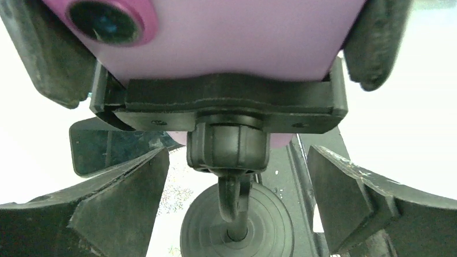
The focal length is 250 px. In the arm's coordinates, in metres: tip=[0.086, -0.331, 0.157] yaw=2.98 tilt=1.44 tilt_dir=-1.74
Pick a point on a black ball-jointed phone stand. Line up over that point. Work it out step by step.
Black ball-jointed phone stand: pixel (226, 102)
Going straight down, the gripper lands at: (227, 208)
Gap right in the image ≈ -0.009 m
Gap up in the image ≈ -0.021 m, ignoring height (the point only appears above the landing spot because of the viewpoint)
Image right, in the arm's axes = (cos(yaw), sin(yaw)) = (cos(2.98), sin(2.98)) = (-0.987, 0.161)
Image up, in the arm's axes = (-sin(yaw), cos(yaw)) = (-0.161, -0.987)
Move = gap right × image right + gap up × image up = -0.009 × (-0.987, 0.161) + (-0.021) × (-0.161, -0.987) = (0.012, 0.019) m
Target = tip + move = (0.086, -0.331) + (0.012, 0.019) = (0.098, -0.312) m
Length of the move = √(0.012² + 0.019²) = 0.022 m
Lined up already (within 0.02 m)? 0.022 ≥ 0.02, so no
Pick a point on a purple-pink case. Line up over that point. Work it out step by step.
Purple-pink case: pixel (226, 31)
Going straight down, the gripper lands at: (227, 208)
Gap right in the image ≈ -0.010 m
Gap up in the image ≈ -0.015 m, ignoring height (the point only appears above the landing spot because of the viewpoint)
Image right, in the arm's axes = (cos(yaw), sin(yaw)) = (cos(2.98), sin(2.98)) = (-0.987, 0.161)
Image up, in the arm's axes = (-sin(yaw), cos(yaw)) = (-0.161, -0.987)
Move = gap right × image right + gap up × image up = -0.010 × (-0.987, 0.161) + (-0.015) × (-0.161, -0.987) = (0.012, 0.013) m
Target = tip + move = (0.086, -0.331) + (0.012, 0.013) = (0.098, -0.318) m
Length of the move = √(0.012² + 0.013²) = 0.018 m
Lined up already (within 0.02 m)? 0.018 < 0.02, so yes
